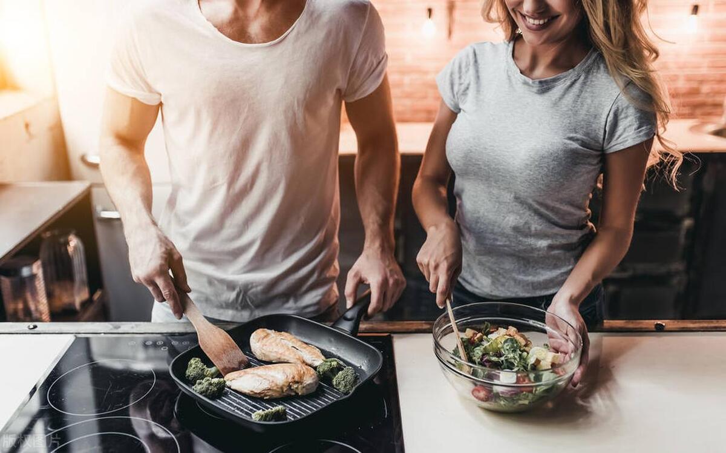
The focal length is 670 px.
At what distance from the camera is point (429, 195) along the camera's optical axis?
4.95 feet

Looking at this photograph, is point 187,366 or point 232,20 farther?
point 232,20

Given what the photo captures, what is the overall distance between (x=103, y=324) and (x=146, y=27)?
0.60 m

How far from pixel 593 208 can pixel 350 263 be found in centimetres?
114

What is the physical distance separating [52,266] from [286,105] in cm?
172

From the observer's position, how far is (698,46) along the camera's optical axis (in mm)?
3484

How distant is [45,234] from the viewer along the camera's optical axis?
8.69 feet

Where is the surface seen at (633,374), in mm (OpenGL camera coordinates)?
(475, -260, -1184)

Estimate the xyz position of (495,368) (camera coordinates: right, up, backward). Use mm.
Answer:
(214, -229, -1088)

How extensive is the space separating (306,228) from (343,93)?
31cm

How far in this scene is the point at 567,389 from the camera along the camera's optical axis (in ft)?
3.74

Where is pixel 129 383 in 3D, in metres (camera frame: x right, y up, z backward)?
(-0.40, -0.27, -1.14)

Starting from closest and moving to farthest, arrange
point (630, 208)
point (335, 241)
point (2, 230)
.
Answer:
point (630, 208)
point (335, 241)
point (2, 230)

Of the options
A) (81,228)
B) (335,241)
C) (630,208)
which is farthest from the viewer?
(81,228)

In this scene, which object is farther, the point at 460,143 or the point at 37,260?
the point at 37,260

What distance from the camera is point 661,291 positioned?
3.29 metres

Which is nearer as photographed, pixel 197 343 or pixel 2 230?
pixel 197 343

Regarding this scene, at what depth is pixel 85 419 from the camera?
105cm

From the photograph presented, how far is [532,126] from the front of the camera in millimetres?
1388

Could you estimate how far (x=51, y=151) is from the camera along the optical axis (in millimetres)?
3025

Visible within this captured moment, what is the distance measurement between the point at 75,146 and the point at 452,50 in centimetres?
189

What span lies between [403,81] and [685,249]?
1.61m

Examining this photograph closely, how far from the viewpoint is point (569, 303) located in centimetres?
124
